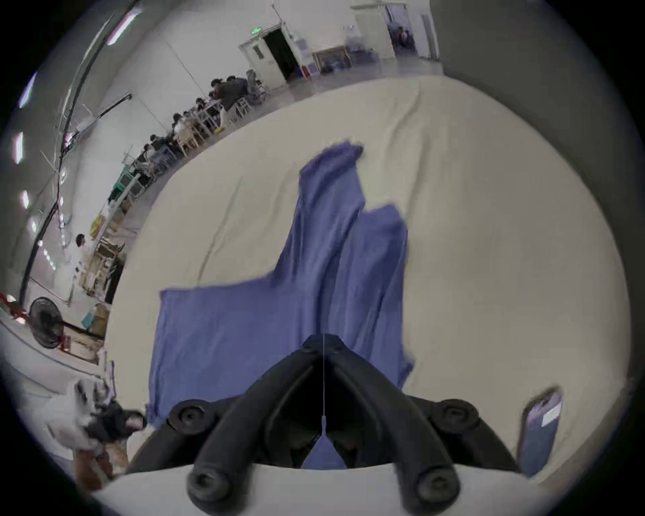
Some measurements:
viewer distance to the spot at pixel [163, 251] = 0.515 m
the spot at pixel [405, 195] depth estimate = 0.287 m
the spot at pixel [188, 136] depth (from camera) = 3.416 m
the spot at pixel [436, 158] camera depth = 0.302 m
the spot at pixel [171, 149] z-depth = 3.713 m
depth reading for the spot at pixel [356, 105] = 0.529 m
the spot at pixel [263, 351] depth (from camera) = 0.245 m
